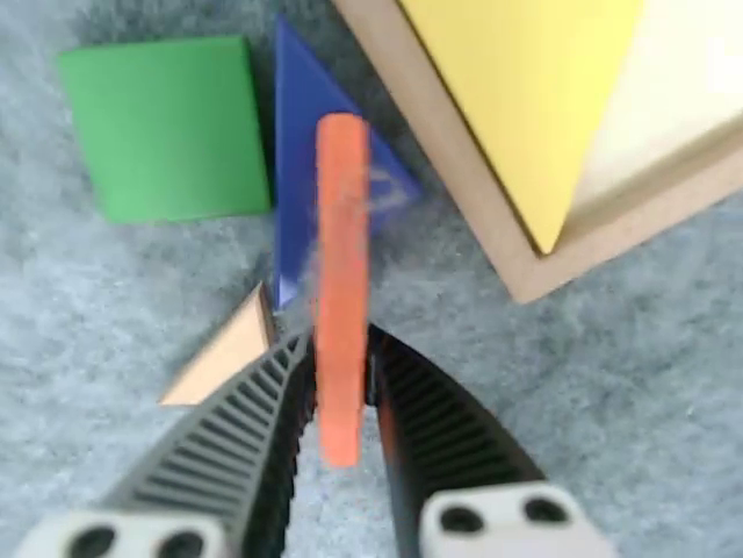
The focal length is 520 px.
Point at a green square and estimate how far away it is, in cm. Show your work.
Location: (166, 113)
Edges: (80, 143), (257, 118)
Size in pixels = √((257 − 80)² + (143 − 118)²) = 179 px
Physical size ≈ 3.6 cm
Distance from the camera = focal length × physical size ÷ size in pixels = 520 × 3.6 ÷ 179 = 10.5 cm
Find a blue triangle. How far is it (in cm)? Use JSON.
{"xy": [308, 93], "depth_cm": 10.6}
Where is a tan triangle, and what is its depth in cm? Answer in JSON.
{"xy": [244, 340], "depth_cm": 13.3}
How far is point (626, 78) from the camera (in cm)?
11.6
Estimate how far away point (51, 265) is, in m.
0.13
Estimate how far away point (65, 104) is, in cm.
11.4
